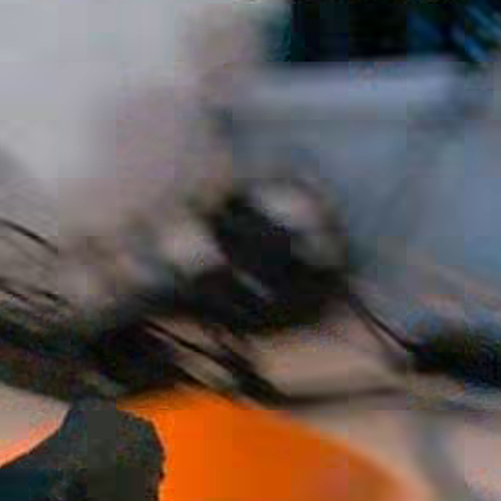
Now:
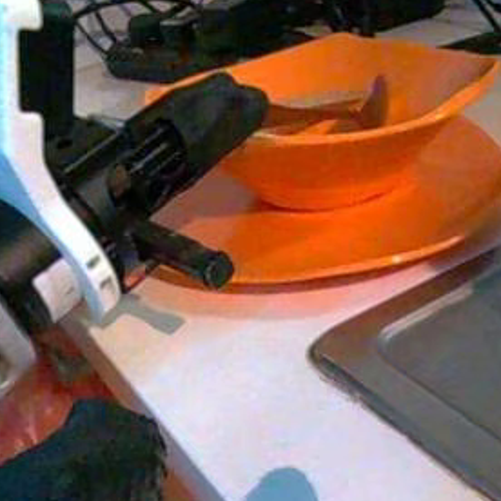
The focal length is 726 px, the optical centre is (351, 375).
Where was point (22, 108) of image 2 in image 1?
out of view
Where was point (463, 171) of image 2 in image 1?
out of view
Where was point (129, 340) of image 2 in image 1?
out of view
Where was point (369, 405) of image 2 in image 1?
out of view
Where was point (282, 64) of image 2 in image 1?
hidden
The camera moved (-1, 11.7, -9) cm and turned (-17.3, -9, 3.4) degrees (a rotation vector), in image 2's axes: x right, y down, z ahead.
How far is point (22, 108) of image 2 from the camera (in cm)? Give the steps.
Same point in image 1: out of view, so can't triangulate
Estimated depth ~ 21.1 cm
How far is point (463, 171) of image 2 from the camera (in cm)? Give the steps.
Same point in image 1: out of view, so can't triangulate
Estimated depth ~ 39.9 cm
